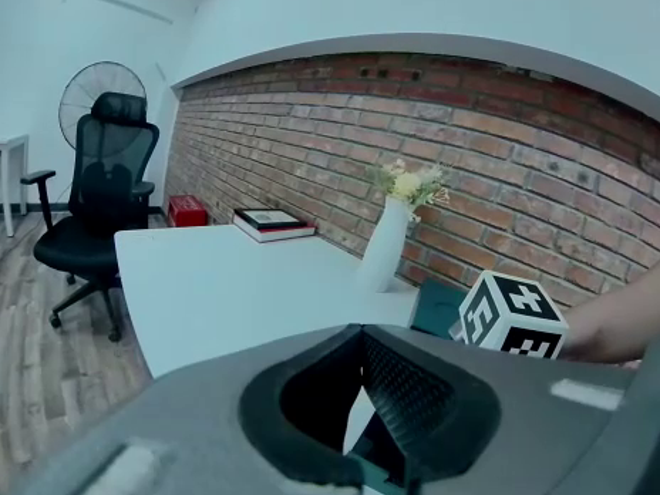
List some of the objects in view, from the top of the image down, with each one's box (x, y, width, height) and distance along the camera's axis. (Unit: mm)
1. yellow flower bouquet: [376, 159, 73, 61]; 459 mm
2. red box: [168, 195, 40, 33]; 1157 mm
3. white vase: [356, 196, 56, 97]; 527 mm
4. book: [233, 209, 77, 23]; 647 mm
5. book: [233, 213, 83, 30]; 678 mm

